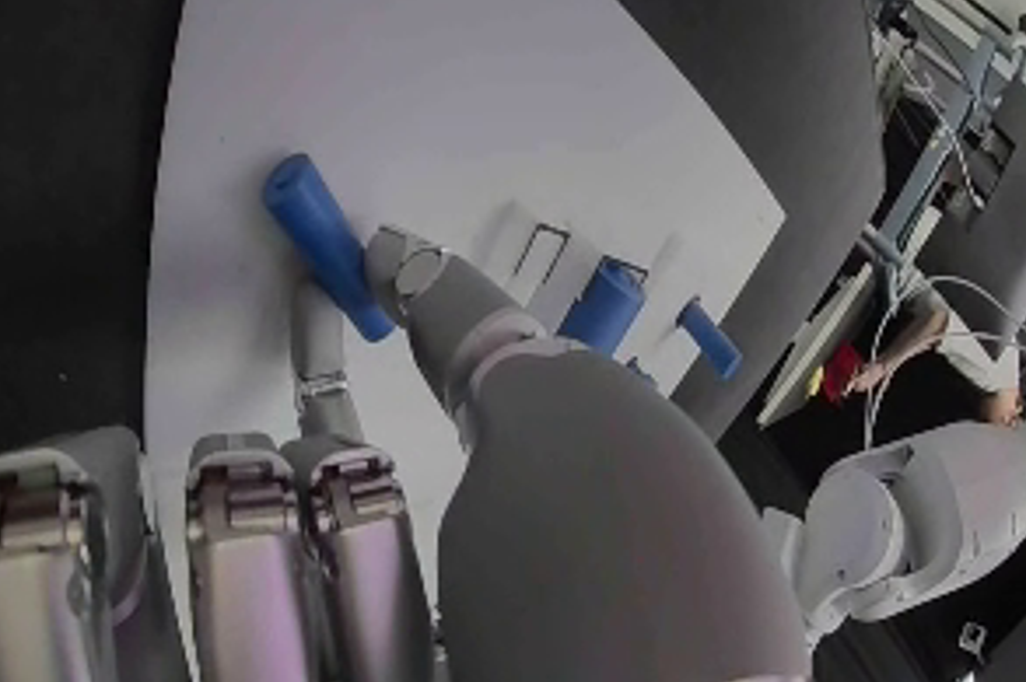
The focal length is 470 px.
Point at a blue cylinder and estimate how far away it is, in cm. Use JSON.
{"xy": [295, 194], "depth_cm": 10.4}
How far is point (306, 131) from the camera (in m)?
0.107
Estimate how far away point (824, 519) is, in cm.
29.6
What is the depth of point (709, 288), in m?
0.287
